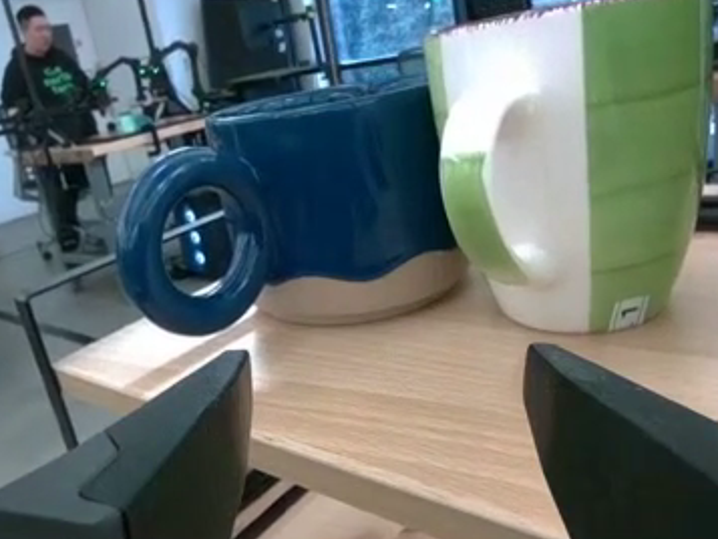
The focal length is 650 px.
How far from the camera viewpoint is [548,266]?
21.0cm

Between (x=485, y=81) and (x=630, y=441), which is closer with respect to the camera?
(x=630, y=441)

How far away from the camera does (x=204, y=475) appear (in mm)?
79

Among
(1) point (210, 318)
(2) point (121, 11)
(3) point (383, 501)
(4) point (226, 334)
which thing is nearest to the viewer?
(3) point (383, 501)

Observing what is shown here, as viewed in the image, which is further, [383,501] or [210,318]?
[210,318]

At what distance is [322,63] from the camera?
13.079 feet

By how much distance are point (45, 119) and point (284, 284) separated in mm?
3106

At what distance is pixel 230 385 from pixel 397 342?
0.529 feet

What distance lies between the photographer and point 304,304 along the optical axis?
266mm

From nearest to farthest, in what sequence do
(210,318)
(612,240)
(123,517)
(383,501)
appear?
(123,517), (383,501), (612,240), (210,318)

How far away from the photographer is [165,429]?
74 mm

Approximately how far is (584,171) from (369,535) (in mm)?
256

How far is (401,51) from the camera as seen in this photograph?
4333mm

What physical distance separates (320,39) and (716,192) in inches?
138.11

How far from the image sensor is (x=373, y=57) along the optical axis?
447.2cm

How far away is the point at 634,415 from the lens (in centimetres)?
8.0

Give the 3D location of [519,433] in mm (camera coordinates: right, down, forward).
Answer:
(45, 46, 185)

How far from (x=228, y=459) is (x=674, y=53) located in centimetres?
16.9

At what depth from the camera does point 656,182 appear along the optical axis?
0.654 ft

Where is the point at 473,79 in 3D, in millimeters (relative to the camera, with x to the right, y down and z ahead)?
(34, -57, 198)

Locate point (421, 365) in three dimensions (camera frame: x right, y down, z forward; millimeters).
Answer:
(21, 33, 228)

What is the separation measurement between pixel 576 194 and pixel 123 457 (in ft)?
0.541

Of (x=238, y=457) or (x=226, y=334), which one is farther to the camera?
(x=226, y=334)
